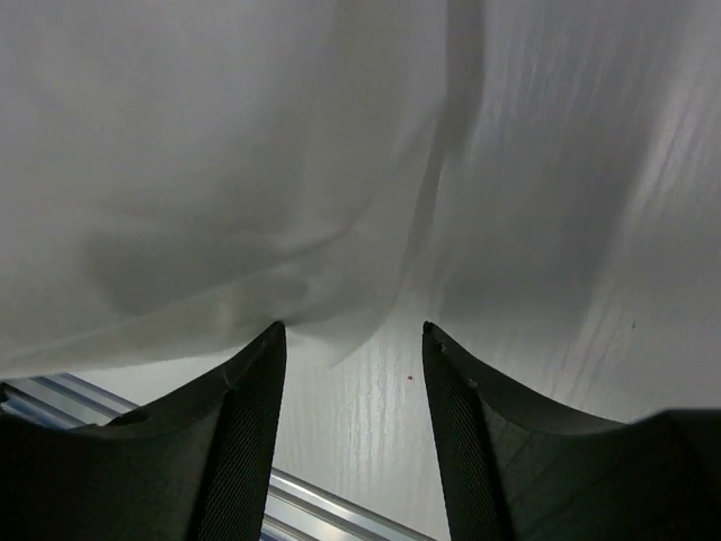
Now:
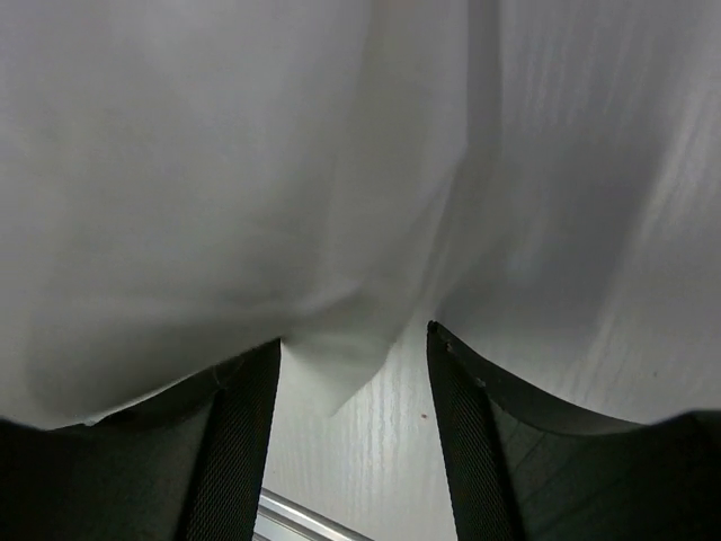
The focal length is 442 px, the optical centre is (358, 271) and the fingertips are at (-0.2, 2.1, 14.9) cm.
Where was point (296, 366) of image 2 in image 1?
[294, 337]
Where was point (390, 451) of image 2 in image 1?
[377, 415]
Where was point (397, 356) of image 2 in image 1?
[386, 322]
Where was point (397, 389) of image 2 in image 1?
[384, 351]
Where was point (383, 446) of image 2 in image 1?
[371, 411]
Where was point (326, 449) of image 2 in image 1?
[316, 415]
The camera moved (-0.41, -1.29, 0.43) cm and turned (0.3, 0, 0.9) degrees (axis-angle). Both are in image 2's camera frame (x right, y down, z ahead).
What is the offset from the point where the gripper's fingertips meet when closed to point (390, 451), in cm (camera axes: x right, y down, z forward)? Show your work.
Same point in image 1: (377, 415)
Lens distortion: small
Corrected for the turn = (377, 415) rotated by (-0.3, 0, -0.9) degrees = (379, 417)
Disparity in y = 417 − 451 = -34 px
Pixels from centre = 417 − 271 = 146 px
Depth = (focal length × move down − pixels from centre × move ahead) / disparity = (442 × (-1.29) − 146 × 0.43) / (-34) = (-570.18 − 62.78) / (-34) = -632.96 / (-34) = 18.6 cm
Right of the camera = (x − centre x) × depth / focal length = (390 − 358) × 18.6 / 442 = 1.3 cm
Down from the camera = (y − centre y) × depth / focal length = (451 − 271) × 18.6 / 442 = 7.6 cm
Offset = (right, down, depth) − fingertips = (1.3, 7.6, 18.6) − (-0.2, 2.1, 14.9) = (1.5, 5.5, 3.7) cm
Would the fingertips close on that exact spot? no
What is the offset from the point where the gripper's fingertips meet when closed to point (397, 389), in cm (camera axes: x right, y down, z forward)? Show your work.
Same point in image 1: (384, 351)
Lens distortion: small
Corrected for the turn = (384, 351) rotated by (-0.3, 0, -0.9) degrees = (385, 353)
Disparity in y = 353 − 389 = -36 px
Pixels from centre = 353 − 271 = 82 px
Depth = (focal length × move down − pixels from centre × move ahead) / disparity = (442 × (-1.29) − 82 × 0.43) / (-36) = (-570.18 − 35.26) / (-36) = -605.44 / (-36) = 16.8 cm
Right of the camera = (x − centre x) × depth / focal length = (397 − 358) × 16.8 / 442 = 1.5 cm
Down from the camera = (y − centre y) × depth / focal length = (389 − 271) × 16.8 / 442 = 4.5 cm
Offset = (right, down, depth) − fingertips = (1.5, 4.5, 16.8) − (-0.2, 2.1, 14.9) = (1.7, 2.4, 1.9) cm
Would the fingertips close on that exact spot? no
